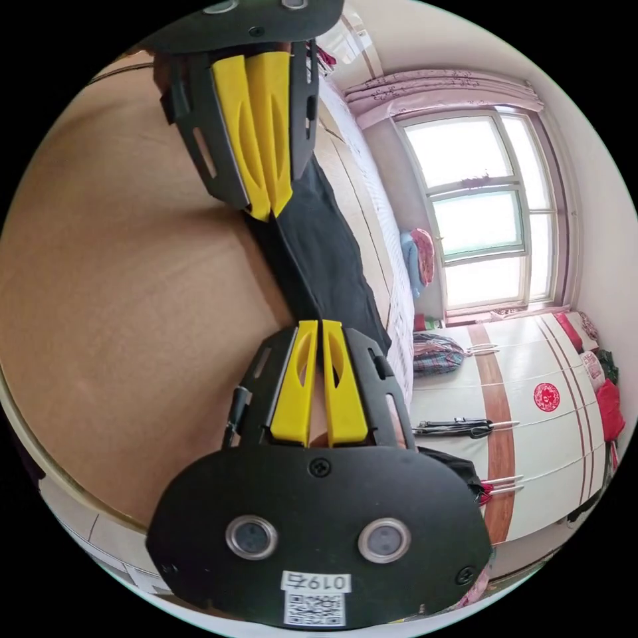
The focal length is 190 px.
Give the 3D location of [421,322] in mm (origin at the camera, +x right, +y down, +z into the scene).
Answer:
(1878, -26, 3105)

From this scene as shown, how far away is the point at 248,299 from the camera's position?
17.4cm

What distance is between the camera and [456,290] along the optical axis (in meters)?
3.02

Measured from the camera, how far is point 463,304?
10.232 feet

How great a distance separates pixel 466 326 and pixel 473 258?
4.038 ft

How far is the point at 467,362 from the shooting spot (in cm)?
215.3

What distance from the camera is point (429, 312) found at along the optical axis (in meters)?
3.21

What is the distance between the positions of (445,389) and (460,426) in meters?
0.59

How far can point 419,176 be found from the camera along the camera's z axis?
1938 millimetres

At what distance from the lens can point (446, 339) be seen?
2.38m

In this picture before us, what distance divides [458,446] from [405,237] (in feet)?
8.39

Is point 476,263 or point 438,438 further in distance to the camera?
point 476,263

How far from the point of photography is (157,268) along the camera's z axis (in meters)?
0.10

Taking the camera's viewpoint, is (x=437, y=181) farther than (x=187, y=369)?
Yes

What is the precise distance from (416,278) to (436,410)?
5.636 ft

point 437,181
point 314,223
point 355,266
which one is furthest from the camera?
point 437,181

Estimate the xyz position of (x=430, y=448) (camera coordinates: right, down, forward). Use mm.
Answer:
(1138, 1270, 1447)

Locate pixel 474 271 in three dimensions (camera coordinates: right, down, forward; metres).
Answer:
(2.900, -0.974, 2.671)

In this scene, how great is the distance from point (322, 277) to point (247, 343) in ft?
0.51

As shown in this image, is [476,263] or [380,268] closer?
[380,268]

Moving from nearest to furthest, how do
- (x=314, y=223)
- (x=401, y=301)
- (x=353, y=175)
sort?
1. (x=314, y=223)
2. (x=353, y=175)
3. (x=401, y=301)

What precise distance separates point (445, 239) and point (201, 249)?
3.61 meters

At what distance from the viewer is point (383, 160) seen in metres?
1.94
